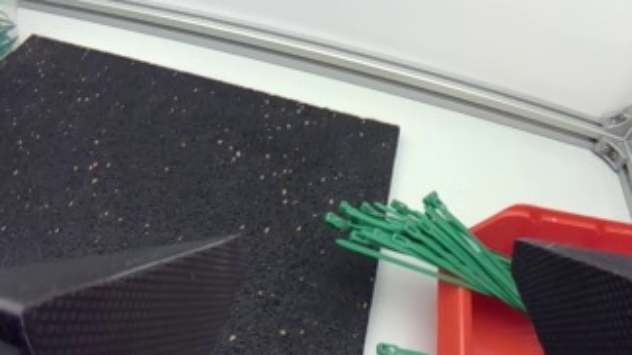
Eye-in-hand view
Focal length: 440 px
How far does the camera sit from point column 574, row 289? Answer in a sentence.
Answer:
It's roughly 71mm from the lens.
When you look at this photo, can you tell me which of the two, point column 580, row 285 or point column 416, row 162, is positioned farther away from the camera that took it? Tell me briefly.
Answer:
Farther: point column 416, row 162
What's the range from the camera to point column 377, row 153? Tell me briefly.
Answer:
517mm, roughly.
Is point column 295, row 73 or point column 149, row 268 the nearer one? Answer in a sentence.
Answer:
It looks like point column 149, row 268 is nearer.
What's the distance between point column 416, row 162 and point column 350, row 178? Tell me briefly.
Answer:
About 97mm.
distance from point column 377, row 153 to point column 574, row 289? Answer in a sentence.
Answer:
I'd say 449mm.
